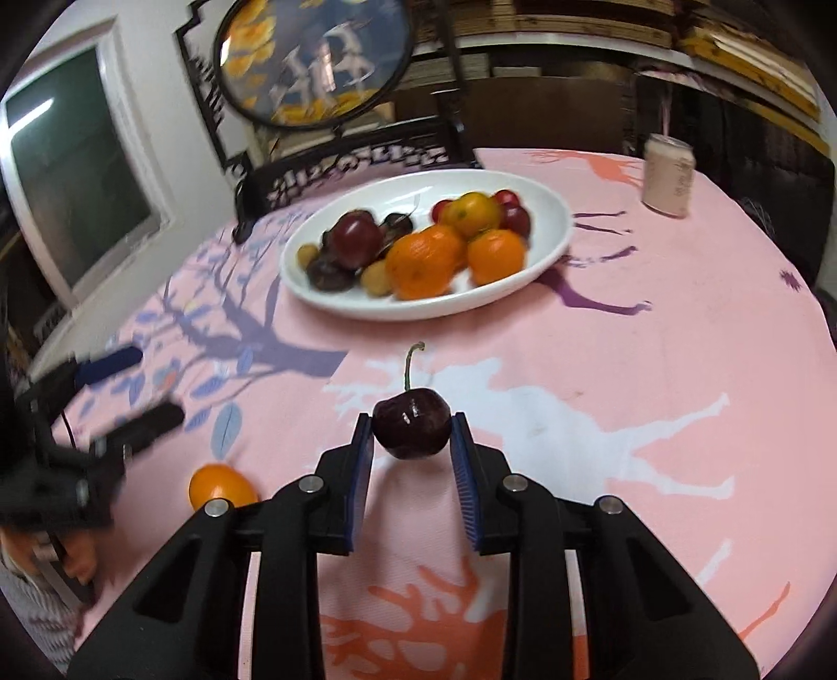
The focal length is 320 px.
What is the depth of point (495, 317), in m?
0.21
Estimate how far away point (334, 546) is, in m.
0.06
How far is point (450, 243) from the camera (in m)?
0.20
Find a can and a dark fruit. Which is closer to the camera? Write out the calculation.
Can: pixel (669, 180), depth ≈ 23.4 cm
Dark fruit: pixel (411, 423), depth ≈ 11.1 cm
Depths: 11.1 < 23.4
Answer: dark fruit
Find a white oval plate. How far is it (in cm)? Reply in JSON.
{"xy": [417, 192], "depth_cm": 34.5}
